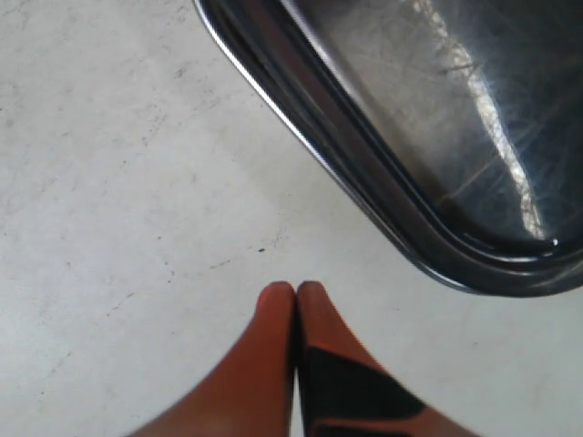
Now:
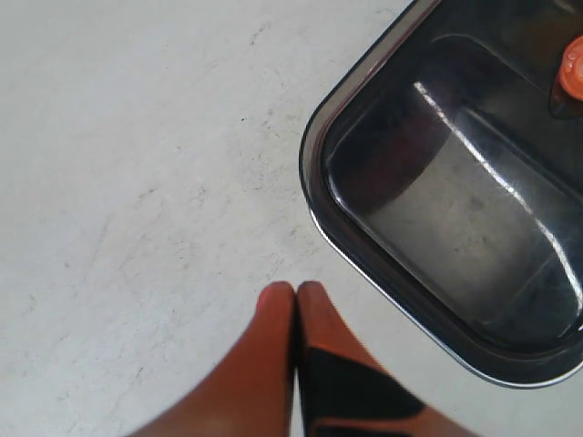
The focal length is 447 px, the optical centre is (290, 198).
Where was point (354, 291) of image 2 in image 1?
[273, 161]
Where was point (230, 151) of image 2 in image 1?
out of view
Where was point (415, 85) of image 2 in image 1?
out of view
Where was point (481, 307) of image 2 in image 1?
[442, 180]
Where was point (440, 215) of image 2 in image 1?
[399, 50]
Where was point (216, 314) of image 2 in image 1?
[65, 195]
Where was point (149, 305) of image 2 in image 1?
out of view
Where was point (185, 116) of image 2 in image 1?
out of view
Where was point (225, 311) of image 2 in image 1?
[80, 191]
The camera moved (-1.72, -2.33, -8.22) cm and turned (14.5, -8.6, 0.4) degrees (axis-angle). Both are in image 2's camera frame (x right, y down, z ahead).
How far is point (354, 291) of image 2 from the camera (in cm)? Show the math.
Same point in image 1: (273, 161)
Lens distortion: small
Corrected for the turn = (273, 161) rotated by (-14.5, 8.6, -0.4) degrees = (341, 275)
Shift in y = 275 − 291 = -16 px
Pixels from centre = 275 − 198 = 77 px
Depth = (focal length × move down − pixels from centre × move ahead) / shift = (447 × (-2.33) − 77 × (-8.22)) / (-16) = (-1041.51 − (-632.94)) / (-16) = -408.57 / (-16) = 25.5 cm
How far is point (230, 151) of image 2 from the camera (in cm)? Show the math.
Same point in image 1: out of view, so can't triangulate
Depth ≈ 27.8 cm
